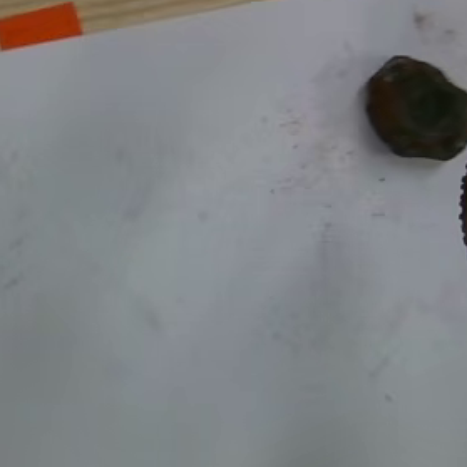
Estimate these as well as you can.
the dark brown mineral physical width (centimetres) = 2.6
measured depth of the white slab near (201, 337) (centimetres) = 16.7
